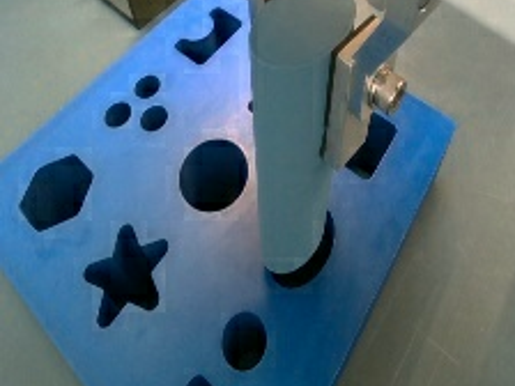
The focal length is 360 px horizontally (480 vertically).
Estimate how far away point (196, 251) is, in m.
0.202
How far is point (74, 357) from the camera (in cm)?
17.6
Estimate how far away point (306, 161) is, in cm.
13.3
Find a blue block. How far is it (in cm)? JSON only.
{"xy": [171, 361], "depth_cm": 17.5}
